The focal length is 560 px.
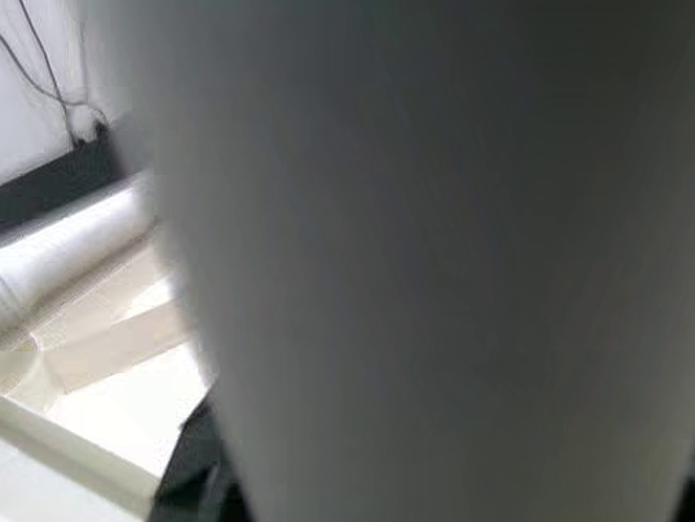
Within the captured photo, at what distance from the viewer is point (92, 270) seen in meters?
0.360

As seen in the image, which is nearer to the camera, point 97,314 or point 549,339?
point 549,339

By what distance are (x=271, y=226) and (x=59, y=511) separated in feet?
0.894

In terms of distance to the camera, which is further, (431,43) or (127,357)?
(127,357)

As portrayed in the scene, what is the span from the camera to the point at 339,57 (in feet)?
0.156

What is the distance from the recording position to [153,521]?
0.066m

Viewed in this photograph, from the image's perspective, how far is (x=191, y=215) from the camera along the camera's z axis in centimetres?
5.8

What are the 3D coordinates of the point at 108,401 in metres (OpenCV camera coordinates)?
(-0.130, 0.076, 0.317)

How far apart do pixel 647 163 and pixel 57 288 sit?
35.7 centimetres

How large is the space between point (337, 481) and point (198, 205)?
3.4 centimetres

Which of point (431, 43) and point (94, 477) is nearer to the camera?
point (431, 43)

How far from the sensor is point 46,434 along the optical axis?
294 mm

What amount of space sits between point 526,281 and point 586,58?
2.0cm

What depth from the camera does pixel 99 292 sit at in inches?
14.23

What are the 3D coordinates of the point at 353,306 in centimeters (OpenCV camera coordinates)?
(0.1, 0.4, 5.4)

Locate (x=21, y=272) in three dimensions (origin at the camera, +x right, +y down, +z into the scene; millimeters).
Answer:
(-185, 6, 329)

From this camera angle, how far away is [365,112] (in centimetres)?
4.8

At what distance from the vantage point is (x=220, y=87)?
0.052 m

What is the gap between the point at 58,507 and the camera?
0.882 ft
